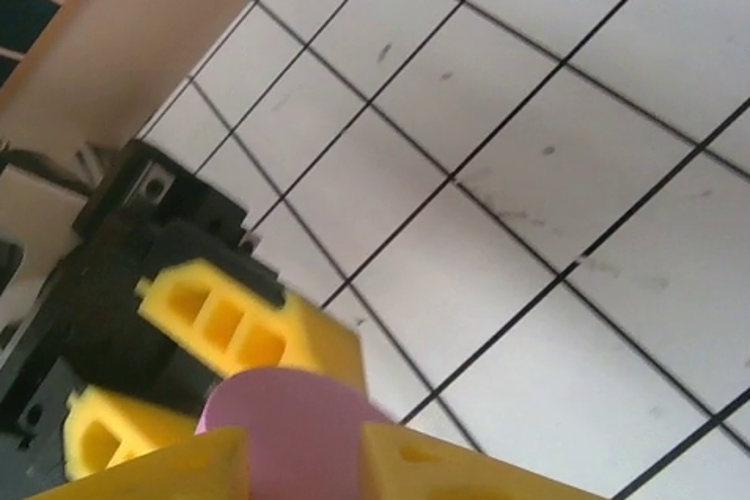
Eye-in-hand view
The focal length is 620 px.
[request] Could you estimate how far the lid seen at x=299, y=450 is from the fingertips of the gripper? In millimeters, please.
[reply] 6 millimeters
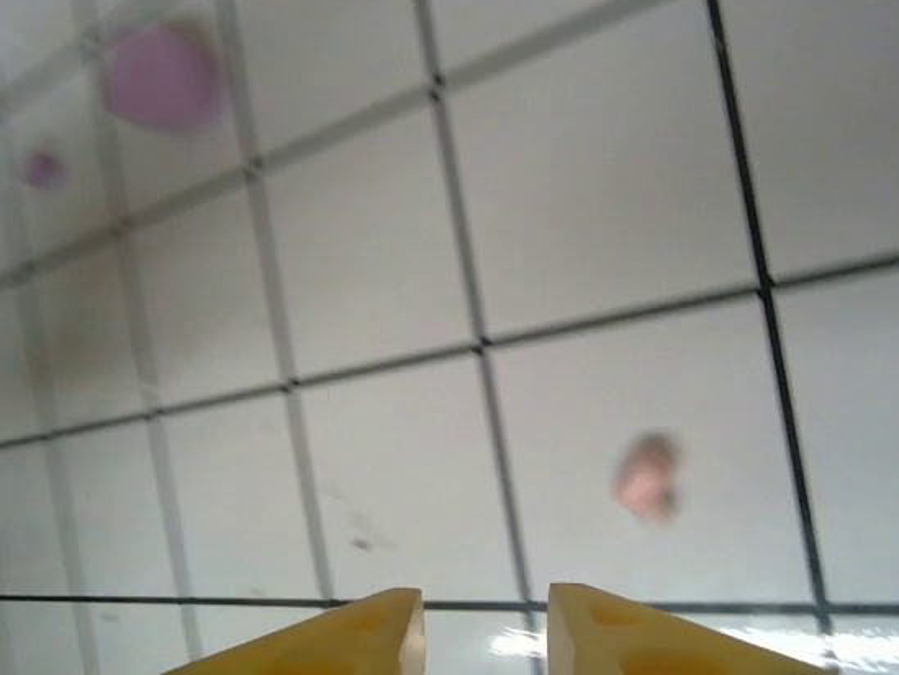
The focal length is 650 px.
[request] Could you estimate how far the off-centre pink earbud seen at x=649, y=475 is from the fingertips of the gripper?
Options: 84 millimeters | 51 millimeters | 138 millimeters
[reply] 138 millimeters
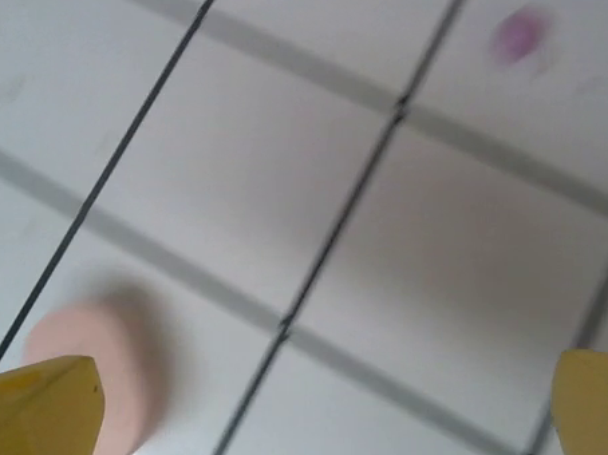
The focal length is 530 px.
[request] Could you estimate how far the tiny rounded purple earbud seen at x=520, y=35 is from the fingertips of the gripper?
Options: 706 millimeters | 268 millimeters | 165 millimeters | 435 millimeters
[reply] 165 millimeters
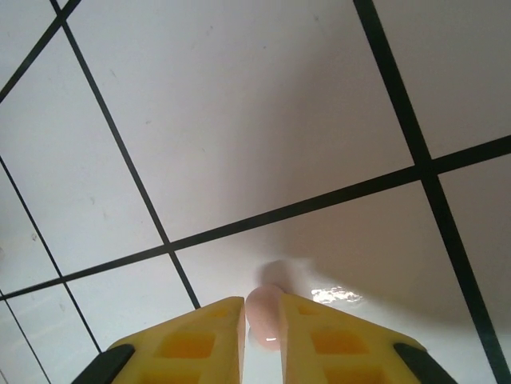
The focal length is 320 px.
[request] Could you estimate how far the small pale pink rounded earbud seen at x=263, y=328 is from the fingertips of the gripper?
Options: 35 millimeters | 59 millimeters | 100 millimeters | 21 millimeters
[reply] 21 millimeters
